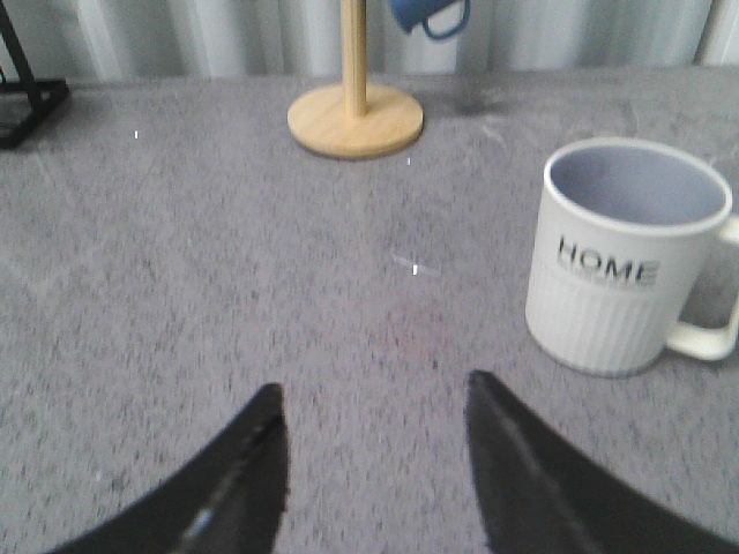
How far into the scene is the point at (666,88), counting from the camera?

59 cm

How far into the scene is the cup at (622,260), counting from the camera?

26 cm

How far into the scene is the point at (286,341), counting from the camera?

33 cm

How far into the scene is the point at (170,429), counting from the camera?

29 cm

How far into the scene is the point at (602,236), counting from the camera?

25 cm

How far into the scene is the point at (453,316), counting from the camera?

35 cm

